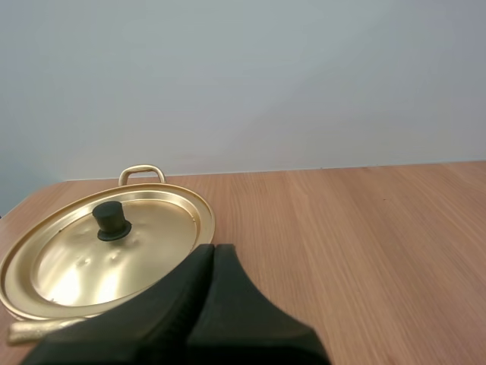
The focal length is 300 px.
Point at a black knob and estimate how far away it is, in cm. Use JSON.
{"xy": [112, 221], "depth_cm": 23.3}
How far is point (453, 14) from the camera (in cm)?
39.0
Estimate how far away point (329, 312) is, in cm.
25.9
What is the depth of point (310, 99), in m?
0.444
